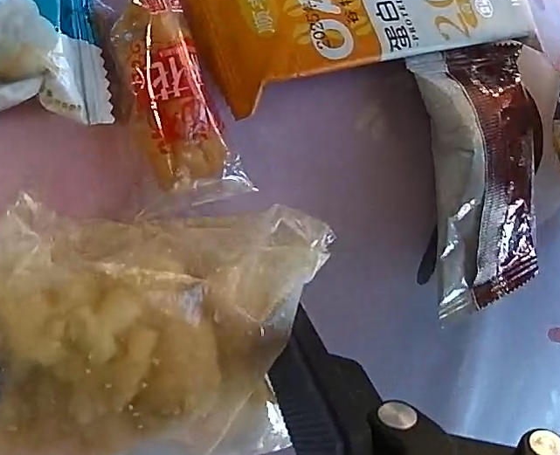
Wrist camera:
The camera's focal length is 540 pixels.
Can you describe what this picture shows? Several wrapped snacks lie on a pale purplish surface, with part of a black gripper with metal screws at the bottom edge.
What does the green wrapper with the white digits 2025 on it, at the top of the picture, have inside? The wrapper at the top with 2025 on it is orange, not green, and its contents can't be seen.
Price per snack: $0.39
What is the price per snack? The price per snack is $0.39.
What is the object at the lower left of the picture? A clear bag of lumpy yellowish food
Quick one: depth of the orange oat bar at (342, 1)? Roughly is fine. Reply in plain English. The camera's distance to the orange oat bar at (342, 1) comes out to 13 centimeters.
